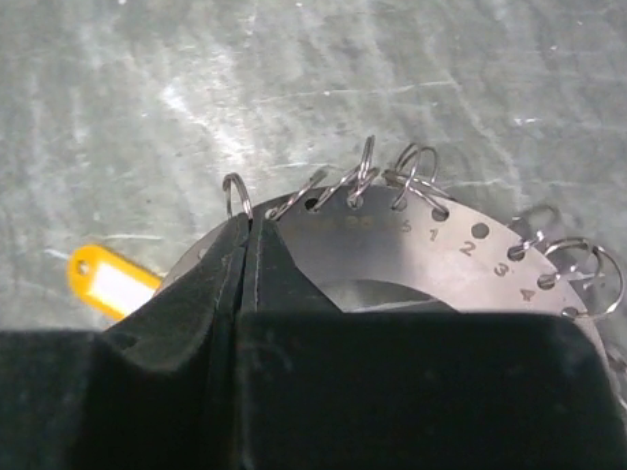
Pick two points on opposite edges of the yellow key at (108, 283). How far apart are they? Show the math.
True size ≈ 2.3 cm
Edges: (94, 309), (123, 256)
Size in pixels = √((123 − 94)² + (309 − 256)²) = 60 px
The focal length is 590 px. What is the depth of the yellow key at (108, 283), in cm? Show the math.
Distance from the camera = focal length × true size / size in pixels = 590 × 2.3 / 60 = 22.6 cm
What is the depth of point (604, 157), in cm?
17.5
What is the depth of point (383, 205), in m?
0.185
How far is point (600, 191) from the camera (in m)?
0.175
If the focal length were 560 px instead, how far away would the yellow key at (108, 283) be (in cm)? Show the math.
Distance from the camera = focal length × true size / size in pixels = 560 × 2.3 / 60 = 21.5 cm
